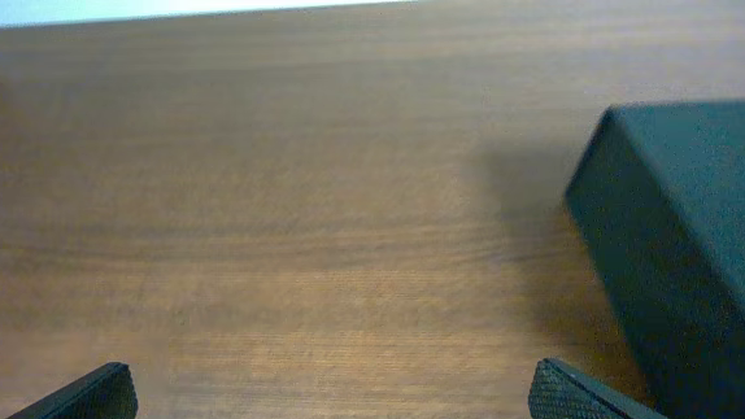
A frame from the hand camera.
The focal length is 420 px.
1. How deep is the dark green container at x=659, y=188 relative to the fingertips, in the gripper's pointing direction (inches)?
5.5
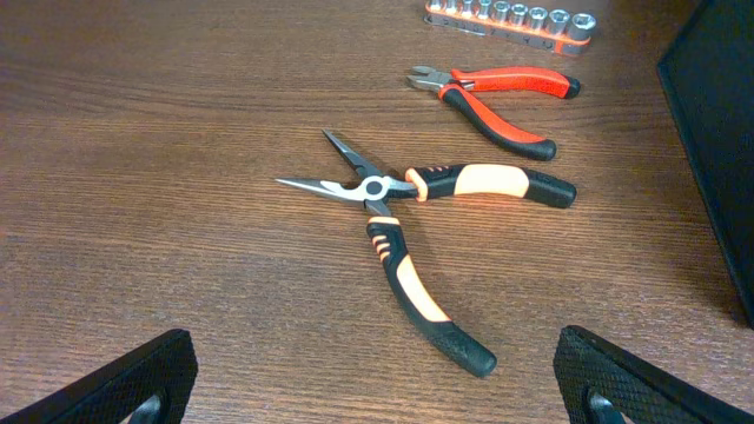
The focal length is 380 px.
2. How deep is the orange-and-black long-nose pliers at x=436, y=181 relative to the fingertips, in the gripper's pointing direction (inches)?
4.9
